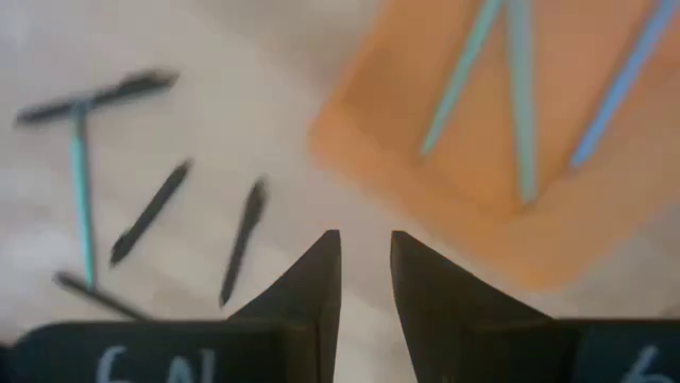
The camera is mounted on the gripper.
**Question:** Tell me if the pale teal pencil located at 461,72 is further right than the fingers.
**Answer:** yes

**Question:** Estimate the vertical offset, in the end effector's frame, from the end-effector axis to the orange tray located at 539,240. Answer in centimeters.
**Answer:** 7.9 centimeters down

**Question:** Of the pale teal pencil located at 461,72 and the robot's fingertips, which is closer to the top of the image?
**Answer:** the pale teal pencil located at 461,72

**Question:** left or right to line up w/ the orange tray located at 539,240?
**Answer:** right

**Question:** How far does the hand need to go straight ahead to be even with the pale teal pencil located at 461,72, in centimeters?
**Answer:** 14.1 centimeters

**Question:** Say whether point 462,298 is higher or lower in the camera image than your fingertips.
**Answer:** lower

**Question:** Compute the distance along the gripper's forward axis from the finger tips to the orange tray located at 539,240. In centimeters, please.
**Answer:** 14.6 centimeters

